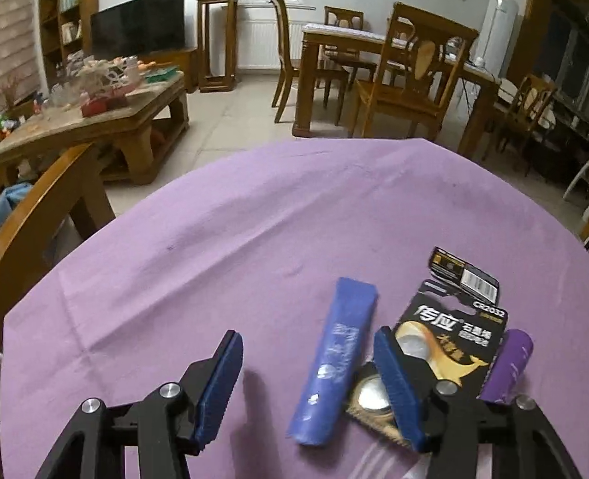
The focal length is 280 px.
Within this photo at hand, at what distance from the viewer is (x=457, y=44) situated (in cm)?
170.0

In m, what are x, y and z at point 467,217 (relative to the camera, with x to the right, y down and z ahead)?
(0.153, -0.022, 0.220)

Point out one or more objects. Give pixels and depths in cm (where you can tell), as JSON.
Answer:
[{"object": "black battery card", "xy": [449, 348]}, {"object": "purple tube", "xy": [511, 365], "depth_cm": 10.1}, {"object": "blue wrapper", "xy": [336, 362], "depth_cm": 11.6}, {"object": "cluttered coffee table", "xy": [98, 108], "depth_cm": 113.4}, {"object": "purple tablecloth", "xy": [232, 242], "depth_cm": 17.8}]

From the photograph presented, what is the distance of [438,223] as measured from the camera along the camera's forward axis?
0.209 m

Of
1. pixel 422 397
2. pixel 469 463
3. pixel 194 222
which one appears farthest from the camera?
pixel 194 222

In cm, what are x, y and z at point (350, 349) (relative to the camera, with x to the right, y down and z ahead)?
(2.5, 5.0, 12.1)

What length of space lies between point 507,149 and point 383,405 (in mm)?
3460

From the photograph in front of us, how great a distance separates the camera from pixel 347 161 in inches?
10.18

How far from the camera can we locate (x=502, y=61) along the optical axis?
2164 millimetres

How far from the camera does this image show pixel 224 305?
0.146 metres

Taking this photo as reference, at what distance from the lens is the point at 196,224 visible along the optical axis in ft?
0.613

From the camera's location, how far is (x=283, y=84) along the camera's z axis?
6.654 ft

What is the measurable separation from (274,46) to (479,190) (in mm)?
3283

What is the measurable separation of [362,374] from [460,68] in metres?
1.554

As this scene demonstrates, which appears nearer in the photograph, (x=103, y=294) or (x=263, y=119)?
(x=103, y=294)

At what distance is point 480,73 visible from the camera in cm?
138.6

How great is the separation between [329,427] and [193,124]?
2.309m

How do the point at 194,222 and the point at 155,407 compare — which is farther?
the point at 194,222
